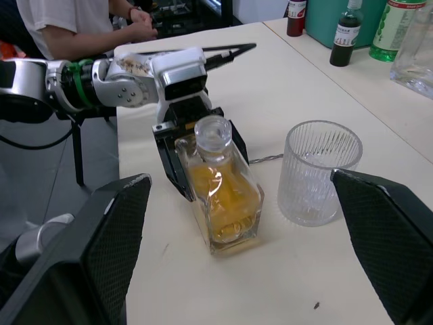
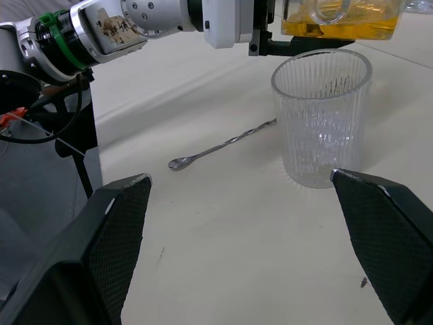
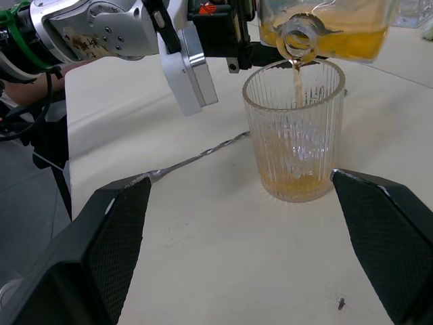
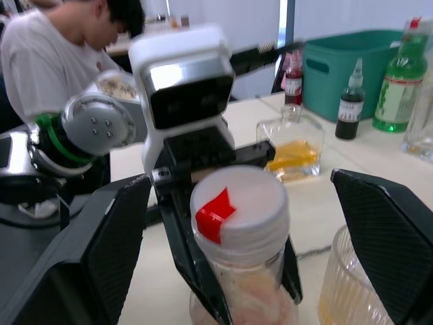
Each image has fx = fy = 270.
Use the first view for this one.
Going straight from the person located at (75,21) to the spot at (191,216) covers 88 cm.
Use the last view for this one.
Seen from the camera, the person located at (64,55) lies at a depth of 84 cm.
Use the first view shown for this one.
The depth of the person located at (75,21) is 86 cm.
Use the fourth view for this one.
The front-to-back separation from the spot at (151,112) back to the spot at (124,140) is 12 cm.
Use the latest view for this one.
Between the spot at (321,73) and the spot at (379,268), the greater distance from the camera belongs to the spot at (321,73).
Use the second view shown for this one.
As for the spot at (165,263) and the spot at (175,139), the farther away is the spot at (175,139).
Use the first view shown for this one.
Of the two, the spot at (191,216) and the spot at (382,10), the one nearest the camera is the spot at (191,216).
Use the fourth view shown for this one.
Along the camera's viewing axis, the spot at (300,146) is 40 cm out.
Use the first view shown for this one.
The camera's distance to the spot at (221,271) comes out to 26 cm.
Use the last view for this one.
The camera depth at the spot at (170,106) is 12 cm.
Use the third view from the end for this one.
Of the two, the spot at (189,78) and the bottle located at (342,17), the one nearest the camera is the bottle located at (342,17).
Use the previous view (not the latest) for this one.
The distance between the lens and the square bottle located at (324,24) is 17 cm.
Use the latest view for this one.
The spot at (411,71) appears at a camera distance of 46 cm.
